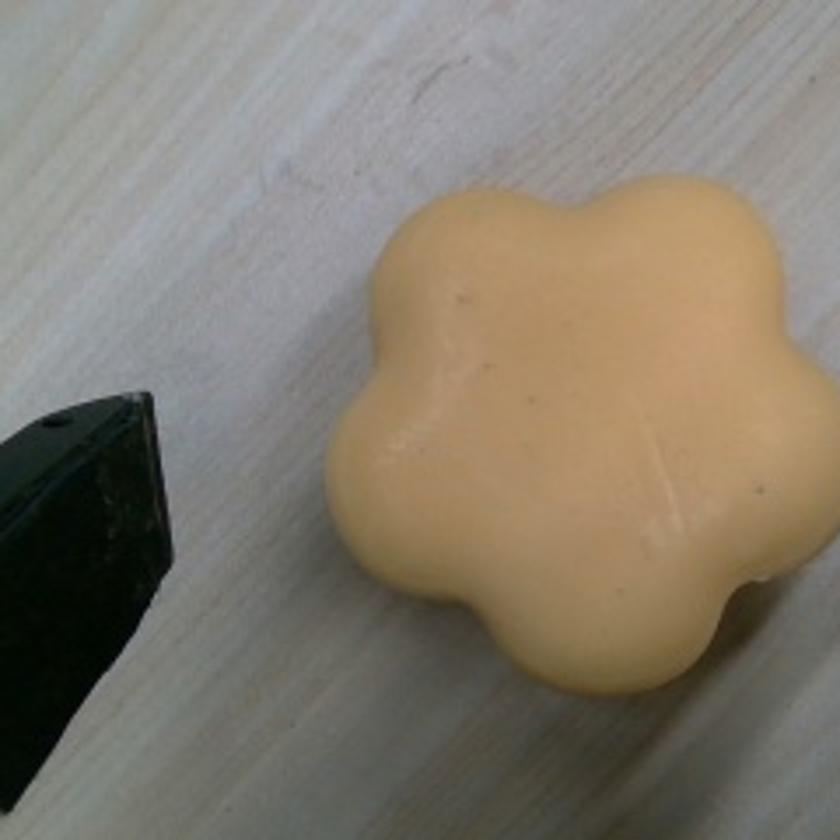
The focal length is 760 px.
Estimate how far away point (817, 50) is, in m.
0.125
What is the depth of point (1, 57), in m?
0.127
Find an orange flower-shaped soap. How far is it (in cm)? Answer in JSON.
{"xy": [593, 428], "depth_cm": 8.5}
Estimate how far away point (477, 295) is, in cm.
8.8
